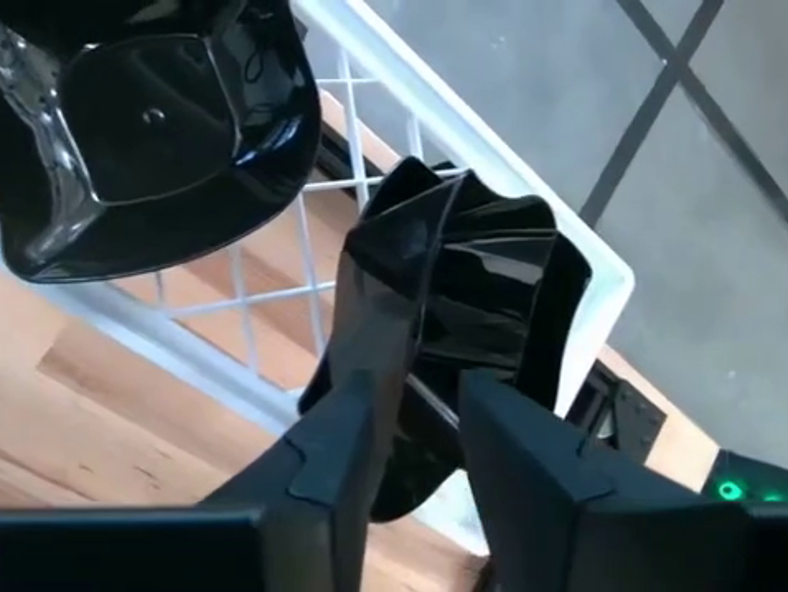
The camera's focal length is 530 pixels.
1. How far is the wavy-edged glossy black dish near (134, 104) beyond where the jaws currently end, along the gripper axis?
I'd say 2.5 inches.
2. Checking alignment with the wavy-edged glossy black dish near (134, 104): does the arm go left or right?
Left, judging by the image.
